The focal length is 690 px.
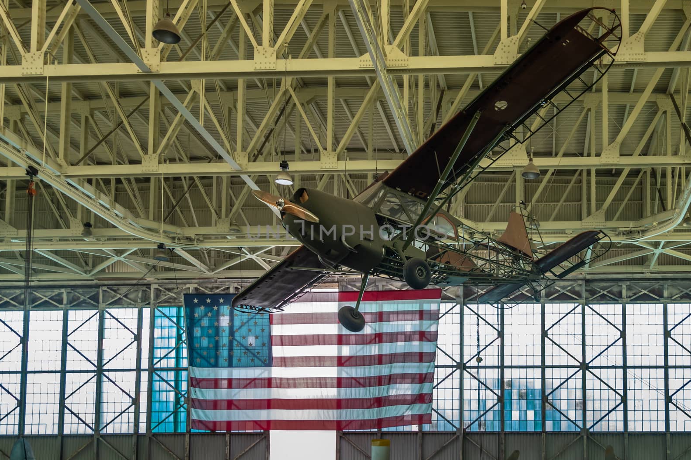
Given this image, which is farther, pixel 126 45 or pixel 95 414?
pixel 95 414

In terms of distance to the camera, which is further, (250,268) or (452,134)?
(250,268)

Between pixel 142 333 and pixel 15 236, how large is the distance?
9538mm

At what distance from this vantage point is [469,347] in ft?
94.9

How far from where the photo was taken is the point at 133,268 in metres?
31.4

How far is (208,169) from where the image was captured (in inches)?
604

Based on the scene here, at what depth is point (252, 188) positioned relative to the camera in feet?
46.0

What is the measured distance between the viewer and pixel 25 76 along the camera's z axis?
34.7 ft

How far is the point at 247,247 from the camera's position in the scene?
27812mm

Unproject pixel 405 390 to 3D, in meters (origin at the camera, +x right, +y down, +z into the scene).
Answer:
(2.10, 5.61, 24.03)

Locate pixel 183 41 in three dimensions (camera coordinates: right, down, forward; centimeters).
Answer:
(-430, -501, 1832)

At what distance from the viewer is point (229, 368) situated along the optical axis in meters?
24.8

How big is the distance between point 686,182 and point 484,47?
615 centimetres

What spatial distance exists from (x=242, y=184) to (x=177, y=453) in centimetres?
1188

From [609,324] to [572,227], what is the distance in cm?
918

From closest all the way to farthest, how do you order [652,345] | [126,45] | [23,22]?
[126,45], [23,22], [652,345]

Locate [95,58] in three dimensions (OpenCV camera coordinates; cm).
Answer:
(-681, -468, 1883)

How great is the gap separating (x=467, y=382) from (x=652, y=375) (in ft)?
24.4

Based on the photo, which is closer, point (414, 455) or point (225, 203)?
point (225, 203)

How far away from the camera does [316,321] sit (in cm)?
2436

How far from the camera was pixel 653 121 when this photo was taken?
61.7 ft

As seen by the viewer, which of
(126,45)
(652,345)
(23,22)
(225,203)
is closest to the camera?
(126,45)

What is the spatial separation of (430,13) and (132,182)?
12.3 meters
